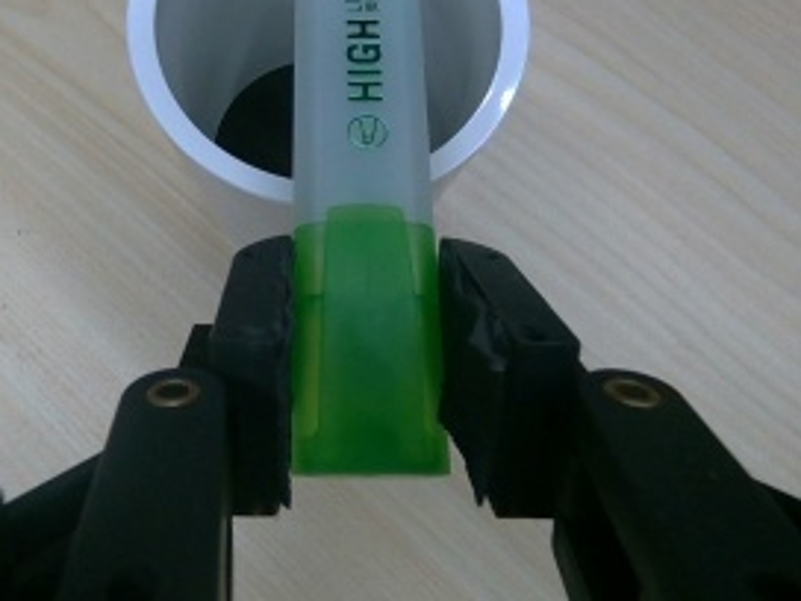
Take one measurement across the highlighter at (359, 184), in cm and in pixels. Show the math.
Physical size ≈ 2.1 cm
Endpoints: (295, 184), (428, 184)
Apparent size = 428 − 295 = 133 px
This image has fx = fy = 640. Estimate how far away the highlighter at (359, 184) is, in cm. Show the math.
Distance = focal length × physical size / apparent size = 640 × 2.1 / 133 = 10.1 cm
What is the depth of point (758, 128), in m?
0.24
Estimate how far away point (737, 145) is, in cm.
23.5
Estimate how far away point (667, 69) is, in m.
0.24
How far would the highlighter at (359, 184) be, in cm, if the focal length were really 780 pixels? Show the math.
Distance = focal length × physical size / apparent size = 780 × 2.1 / 133 = 12.3 cm
